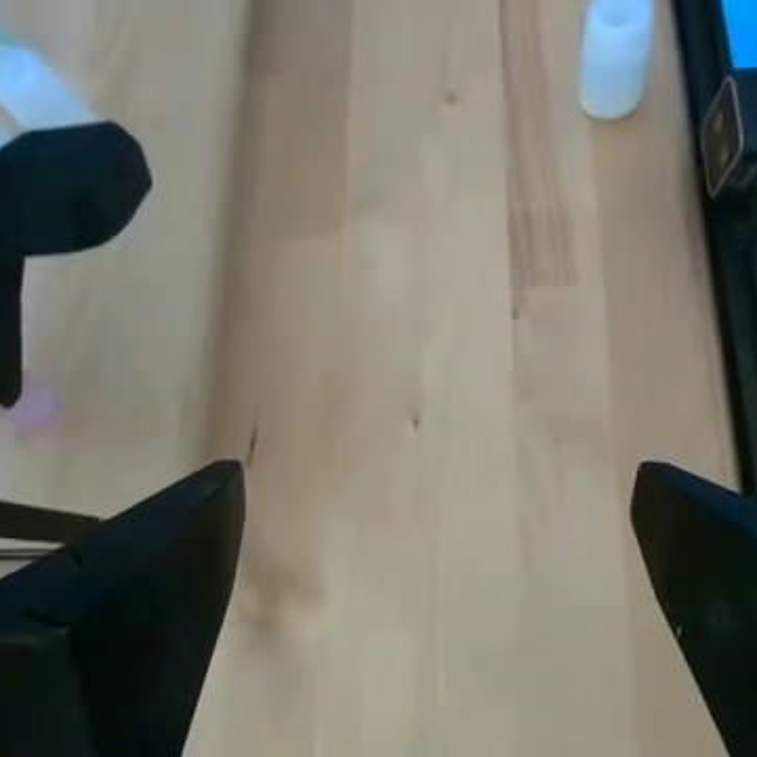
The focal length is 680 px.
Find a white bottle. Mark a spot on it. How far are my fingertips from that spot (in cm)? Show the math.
Where the fingertips would meet: pixel (437, 504), depth ≈ 11.0 cm
White bottle: pixel (617, 30), depth ≈ 32.3 cm
Ahead = object depth - fingertip depth = 32.3 - 11.0 = 21.3 cm
Right of the fingertips ≈ 10.6 cm
Down from the fingertips ≈ -18.9 cm
Straight-line distance = √(ahead² + right² + down²) = √(21.3² + 10.6² + (-18.9)²) = 30.4 cm
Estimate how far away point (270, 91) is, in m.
0.439
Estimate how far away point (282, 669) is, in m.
0.321
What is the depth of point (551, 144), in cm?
38.2
